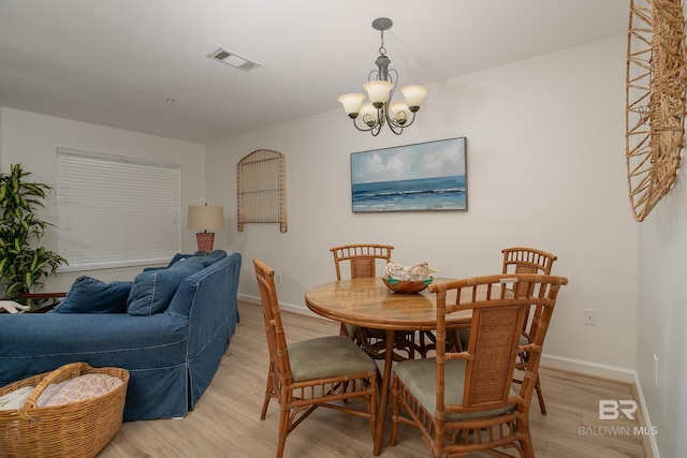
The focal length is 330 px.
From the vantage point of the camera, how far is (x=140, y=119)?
416 centimetres

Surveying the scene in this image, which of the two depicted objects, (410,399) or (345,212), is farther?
(345,212)

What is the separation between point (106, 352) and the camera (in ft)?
6.31

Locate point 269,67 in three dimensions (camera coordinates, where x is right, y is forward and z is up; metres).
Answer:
(-0.62, 2.81, 1.36)

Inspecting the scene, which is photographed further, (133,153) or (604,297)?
(133,153)

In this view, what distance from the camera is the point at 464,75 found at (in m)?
2.98

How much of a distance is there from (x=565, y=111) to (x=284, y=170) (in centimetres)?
308

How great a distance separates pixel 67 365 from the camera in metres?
1.82

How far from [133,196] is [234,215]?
4.54ft

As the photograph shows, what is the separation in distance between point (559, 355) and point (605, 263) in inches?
31.2

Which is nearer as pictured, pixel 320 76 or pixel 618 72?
pixel 618 72

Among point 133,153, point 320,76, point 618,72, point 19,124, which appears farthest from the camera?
point 133,153

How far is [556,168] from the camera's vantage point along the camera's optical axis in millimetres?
2572

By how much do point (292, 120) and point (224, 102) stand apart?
3.03 ft

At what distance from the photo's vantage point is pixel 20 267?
11.4 feet

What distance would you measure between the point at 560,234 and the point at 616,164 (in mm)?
599

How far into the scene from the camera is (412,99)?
2172mm

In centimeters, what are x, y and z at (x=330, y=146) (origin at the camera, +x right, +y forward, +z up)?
(-16, 395, 98)

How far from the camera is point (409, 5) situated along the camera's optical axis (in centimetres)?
202

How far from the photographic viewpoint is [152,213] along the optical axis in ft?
16.3

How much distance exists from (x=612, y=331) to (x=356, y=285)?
74.6 inches

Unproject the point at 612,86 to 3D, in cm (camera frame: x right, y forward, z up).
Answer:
(191, 238, 102)

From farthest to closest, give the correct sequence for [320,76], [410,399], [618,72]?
[320,76]
[618,72]
[410,399]
